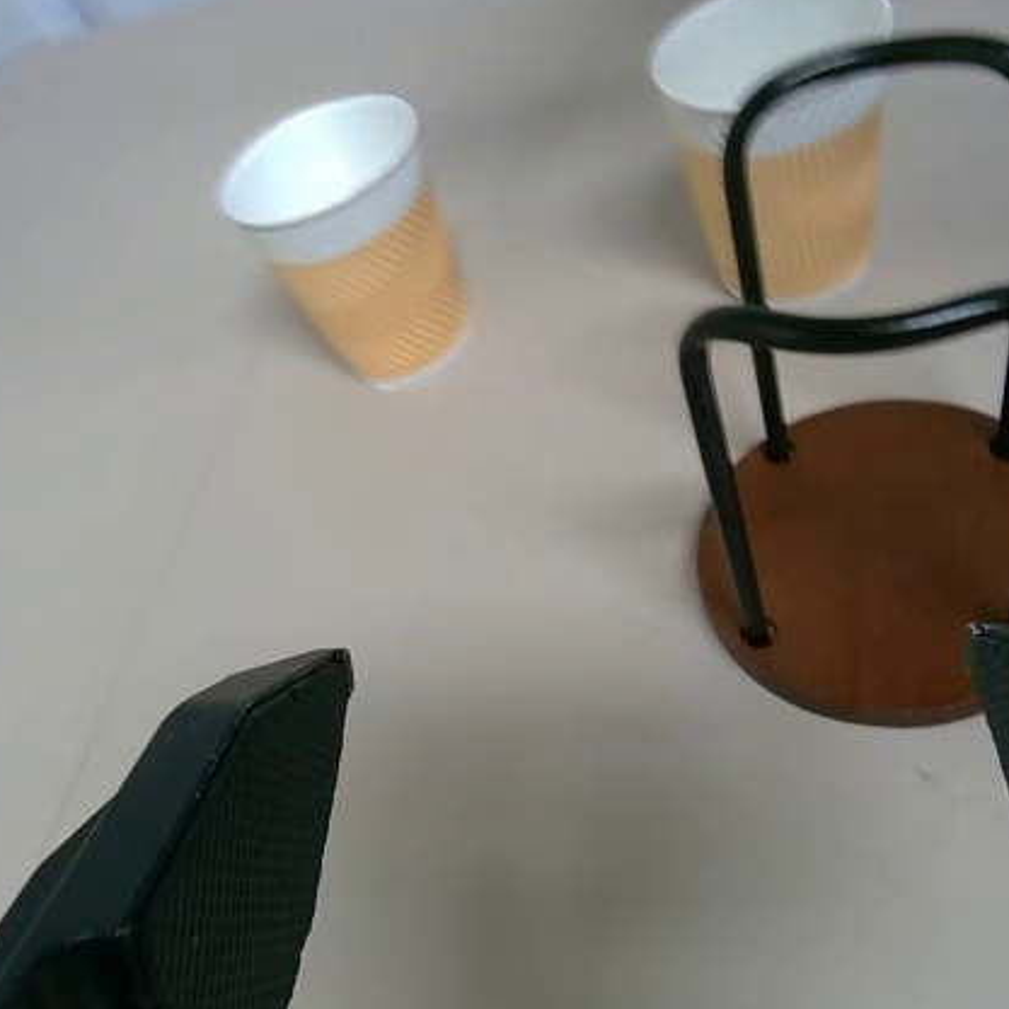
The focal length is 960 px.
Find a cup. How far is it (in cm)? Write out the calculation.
Position in the image: (376, 260)
Endpoints: (284, 118), (459, 338)
Span in pixels = sqrt((459 - 284)^2 + (338 - 118)^2) = 281 px
Physical span: about 10.0 cm
Distance = focal length * physical span / span in pixels = 960 * 10.0 / 281 = 34.2 cm
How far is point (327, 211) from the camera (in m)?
0.31
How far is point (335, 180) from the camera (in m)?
0.36
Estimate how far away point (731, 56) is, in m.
0.30
